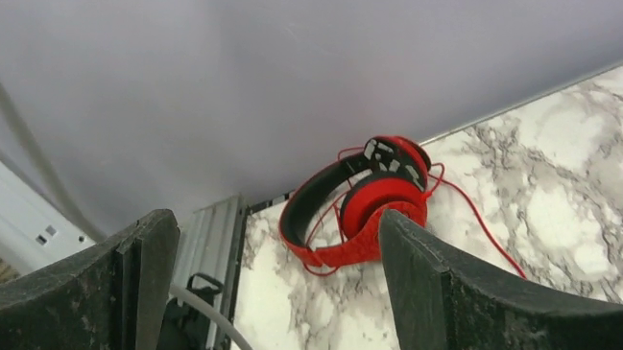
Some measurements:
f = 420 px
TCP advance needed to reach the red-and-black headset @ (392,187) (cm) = 16.3
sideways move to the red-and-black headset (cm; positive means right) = 10.4
